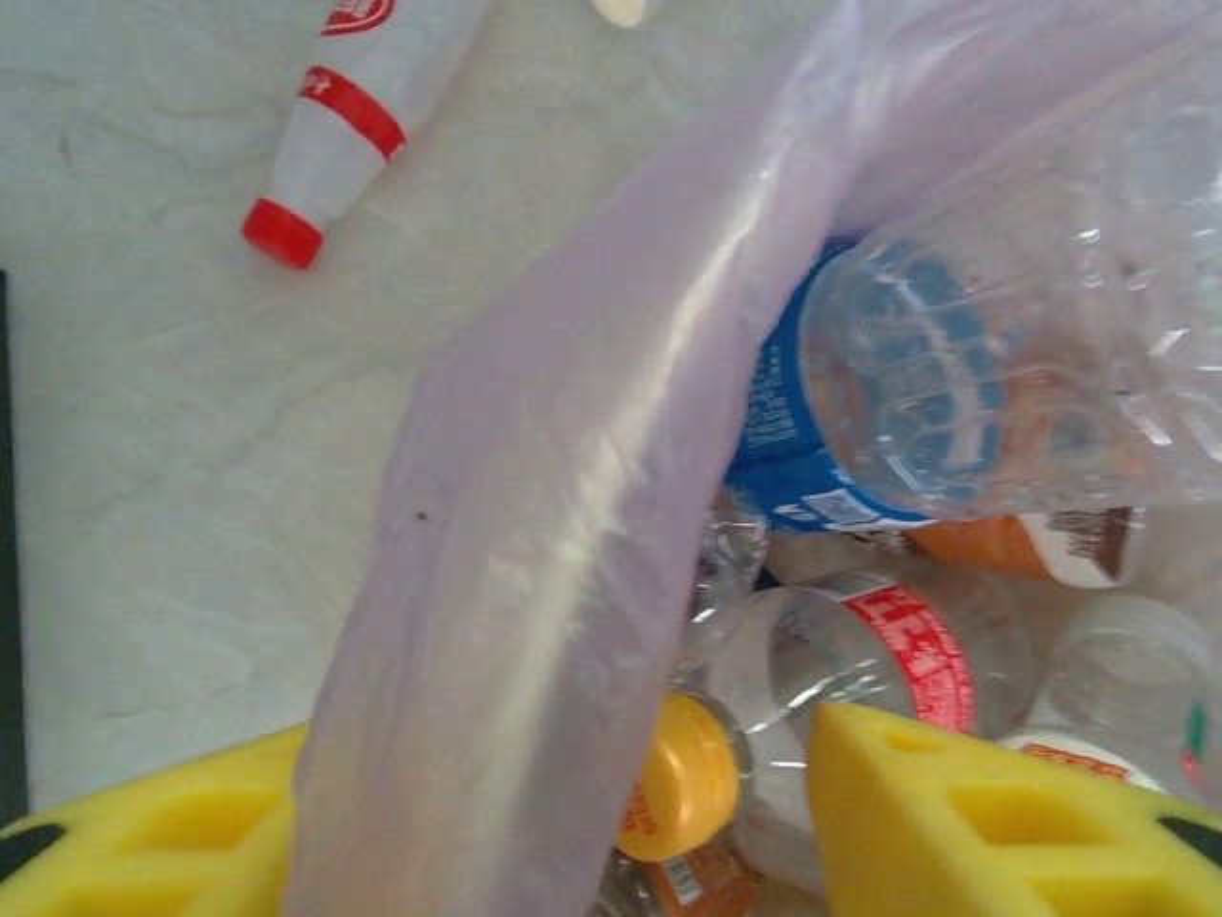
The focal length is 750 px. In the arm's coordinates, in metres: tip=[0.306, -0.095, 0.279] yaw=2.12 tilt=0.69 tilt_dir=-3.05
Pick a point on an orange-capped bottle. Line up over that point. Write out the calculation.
Orange-capped bottle: at (676, 774)
Spot straight below the gripper: (407, 625)
Offset right in the image ≈ 0.030 m
Offset up in the image ≈ -0.017 m
Image right, in the arm's axes = (cos(yaw), sin(yaw)) = (cos(2.12), sin(2.12)) = (-0.522, 0.853)
Image up, in the arm's axes = (-sin(yaw), cos(yaw)) = (-0.853, -0.522)
Move = offset right · image right + offset up · image up = 0.030 · (-0.522, 0.853) + (-0.017) · (-0.853, -0.522) = (-0.001, 0.034) m
Target = tip + move = (0.306, -0.095) + (-0.001, 0.034) = (0.305, -0.061) m
Distance to move = √((-0.001)² + 0.034²) = 0.034 m
Lined up before moving (within 0.02 m)? 0.034 ≥ 0.02, so no
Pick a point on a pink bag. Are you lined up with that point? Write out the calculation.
Pink bag: at (554, 574)
Spot straight below the gripper: (407, 625)
Offset right in the image ≈ -0.015 m, ignoring height (the point only appears right of the landing spot because of the viewpoint)
Offset up in the image ≈ 0.021 m
Image right, in the arm's axes = (cos(yaw), sin(yaw)) = (cos(2.12), sin(2.12)) = (-0.522, 0.853)
Image up, in the arm's axes = (-sin(yaw), cos(yaw)) = (-0.853, -0.522)
Move = offset right · image right + offset up · image up = -0.015 · (-0.522, 0.853) + 0.021 · (-0.853, -0.522) = (-0.010, -0.024) m
Target = tip + move = (0.306, -0.095) + (-0.010, -0.024) = (0.296, -0.119) m
Distance to move = √((-0.010)² + (-0.024)²) = 0.026 m
Lined up (within 0.02 m)? 0.026 ≥ 0.02, so no
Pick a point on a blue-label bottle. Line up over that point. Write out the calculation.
Blue-label bottle: at (898, 384)
Spot straight below the gripper: (407, 625)
Offset right in the image ≈ 0.066 m
Offset up in the image ≈ 0.056 m
Image right, in the arm's axes = (cos(yaw), sin(yaw)) = (cos(2.12), sin(2.12)) = (-0.522, 0.853)
Image up, in the arm's axes = (-sin(yaw), cos(yaw)) = (-0.853, -0.522)
Move = offset right · image right + offset up · image up = 0.066 · (-0.522, 0.853) + 0.056 · (-0.853, -0.522) = (-0.082, 0.027) m
Target = tip + move = (0.306, -0.095) + (-0.082, 0.027) = (0.224, -0.068) m
Distance to move = √((-0.082)² + 0.027²) = 0.086 m
Lined up before moving (within 0.02 m)? 0.086 ≥ 0.02, so no
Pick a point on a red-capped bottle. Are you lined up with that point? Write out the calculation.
Red-capped bottle: at (352, 96)
Spot straight below the gripper: (407, 625)
Offset right in the image ≈ -0.034 m
Offset up in the image ≈ 0.215 m
Image right, in the arm's axes = (cos(yaw), sin(yaw)) = (cos(2.12), sin(2.12)) = (-0.522, 0.853)
Image up, in the arm's axes = (-sin(yaw), cos(yaw)) = (-0.853, -0.522)
Move = offset right · image right + offset up · image up = -0.034 · (-0.522, 0.853) + 0.215 · (-0.853, -0.522) = (-0.166, -0.141) m
Target = tip + move = (0.306, -0.095) + (-0.166, -0.141) = (0.140, -0.236) m
Distance to move = √((-0.166)² + (-0.141)²) = 0.218 m
Lined up (within 0.02 m)? 0.218 ≥ 0.02, so no
